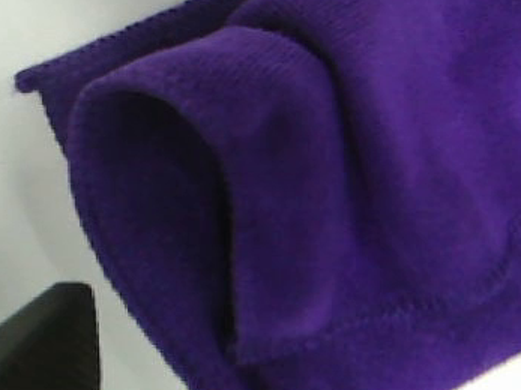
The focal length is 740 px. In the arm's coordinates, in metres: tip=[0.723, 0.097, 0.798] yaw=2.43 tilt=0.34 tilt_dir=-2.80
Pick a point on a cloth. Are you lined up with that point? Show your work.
Cloth: at (515, 83)
Where the gripper would land: (274, 261)
Offset right in the image ≈ 0.061 m
Offset up in the image ≈ 0.042 m
Image right, in the arm's axes = (cos(yaw), sin(yaw)) = (cos(2.43), sin(2.43)) = (-0.757, 0.653)
Image up, in the arm's axes = (-sin(yaw), cos(yaw)) = (-0.653, -0.757)
Move = offset right × image right + offset up × image up = 0.061 × (-0.757, 0.653) + 0.042 × (-0.653, -0.757) = (-0.074, 0.008) m
Goal = tip + move = (0.723, 0.097) + (-0.074, 0.008) = (0.649, 0.105) m
Length of the move = √((-0.074)² + 0.008²) = 0.074 m
Lined up (within 0.02 m)? 0.074 ≥ 0.02, so no
